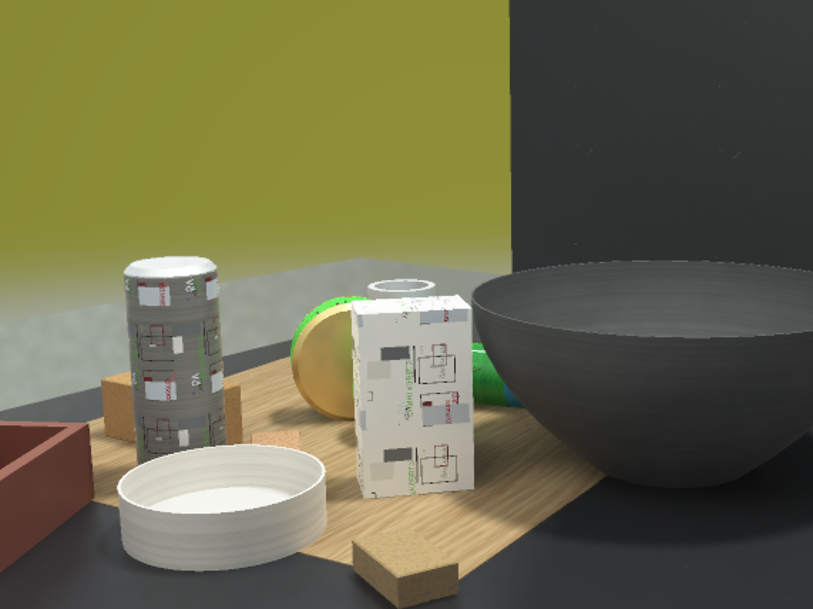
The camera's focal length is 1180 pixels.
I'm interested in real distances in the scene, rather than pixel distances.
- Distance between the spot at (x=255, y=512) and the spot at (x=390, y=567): 8.3cm
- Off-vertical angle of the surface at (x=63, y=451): 1 degree
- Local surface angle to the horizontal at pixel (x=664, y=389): 69 degrees
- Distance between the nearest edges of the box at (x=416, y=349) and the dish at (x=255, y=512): 2.8cm
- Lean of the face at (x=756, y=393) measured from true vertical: 25 degrees
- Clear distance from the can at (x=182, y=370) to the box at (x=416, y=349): 7.9cm
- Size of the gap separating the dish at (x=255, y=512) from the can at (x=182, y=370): 0.9cm
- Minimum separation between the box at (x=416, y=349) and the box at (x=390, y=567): 8.7cm
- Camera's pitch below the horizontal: 11 degrees
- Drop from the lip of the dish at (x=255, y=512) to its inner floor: 2.5cm
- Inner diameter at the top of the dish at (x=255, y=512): 10.6cm
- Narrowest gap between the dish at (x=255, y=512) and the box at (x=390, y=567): 3.9cm
